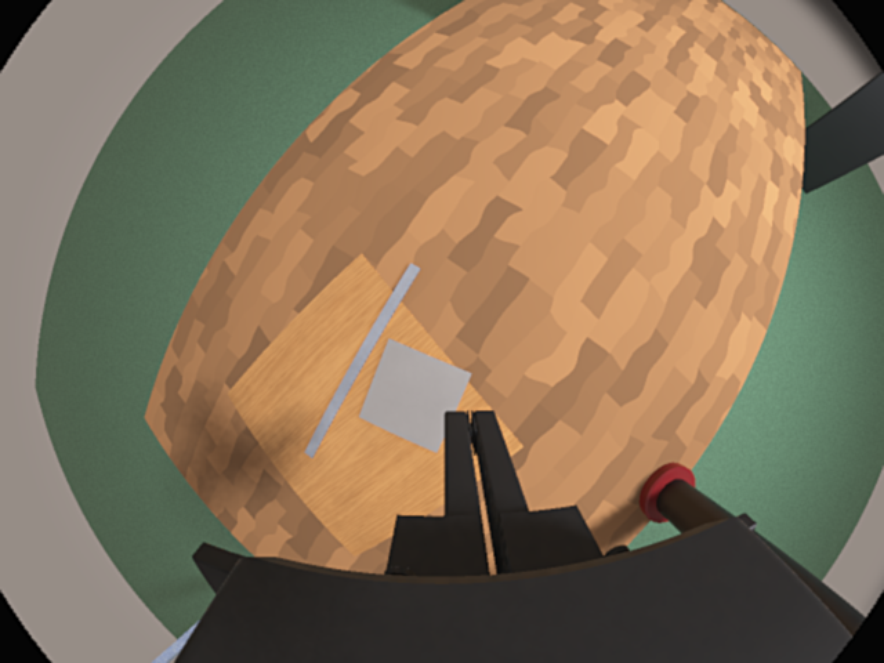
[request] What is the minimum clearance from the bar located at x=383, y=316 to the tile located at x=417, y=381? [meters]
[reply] 0.012 metres
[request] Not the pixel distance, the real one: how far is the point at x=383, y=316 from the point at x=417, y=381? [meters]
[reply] 0.089 metres
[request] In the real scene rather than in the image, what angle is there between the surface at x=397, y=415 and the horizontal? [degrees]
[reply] 0°
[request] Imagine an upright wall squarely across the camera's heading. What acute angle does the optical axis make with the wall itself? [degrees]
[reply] 7°
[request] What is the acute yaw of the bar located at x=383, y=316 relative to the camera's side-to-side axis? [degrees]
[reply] 59°
